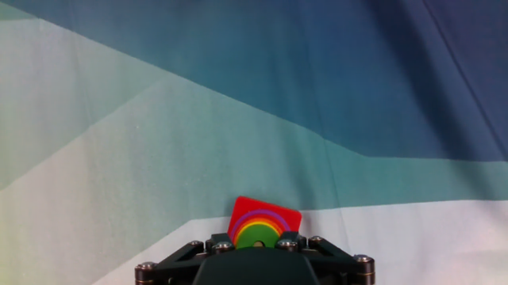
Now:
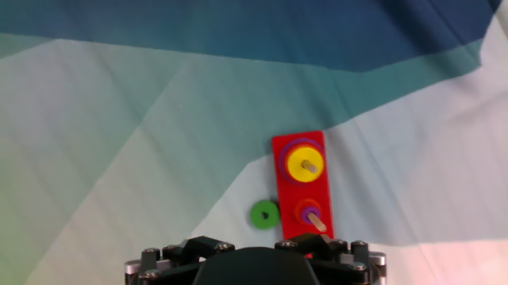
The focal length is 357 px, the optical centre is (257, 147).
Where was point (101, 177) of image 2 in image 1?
[22, 178]
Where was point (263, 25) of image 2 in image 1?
[260, 67]
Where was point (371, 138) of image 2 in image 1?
[356, 241]
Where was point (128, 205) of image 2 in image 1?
[37, 221]
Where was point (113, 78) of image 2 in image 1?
[78, 75]
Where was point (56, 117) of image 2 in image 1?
[5, 97]
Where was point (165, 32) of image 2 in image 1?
[151, 43]
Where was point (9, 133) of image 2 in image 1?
out of view
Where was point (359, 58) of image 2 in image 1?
[365, 137]
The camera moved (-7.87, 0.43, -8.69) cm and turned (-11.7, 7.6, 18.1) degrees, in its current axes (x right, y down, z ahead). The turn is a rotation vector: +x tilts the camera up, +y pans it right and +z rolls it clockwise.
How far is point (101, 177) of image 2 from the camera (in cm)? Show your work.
In image 1: (22, 178)
Lens distortion: small
Corrected for the turn = (22, 178) rotated by (11.7, -7.6, -18.1) degrees = (-34, 191)
Parallax in x = -34 - 101 = -135 px
Pixels from centre = -34 - 257 = -291 px
Depth = (focal length * move right - pixels from centre * move ahead) / parallax = (357 * (-7.87) - (-291) * (-8.69)) / (-135) = (-2809.59 - 2528.79) / (-135) = -5338.38 / (-135) = 39.5 cm
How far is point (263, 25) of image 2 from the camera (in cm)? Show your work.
In image 1: (260, 67)
Lens distortion: small
Corrected for the turn = (260, 67) rotated by (11.7, -7.6, -18.1) degrees = (172, -4)
Parallax in x = 172 - 263 = -91 px
Pixels from centre = 172 - 257 = -85 px
Depth = (focal length * move right - pixels from centre * move ahead) / parallax = (357 * (-7.87) - (-85) * (-8.69)) / (-91) = (-2809.59 - 738.65) / (-91) = -3548.24 / (-91) = 39.0 cm
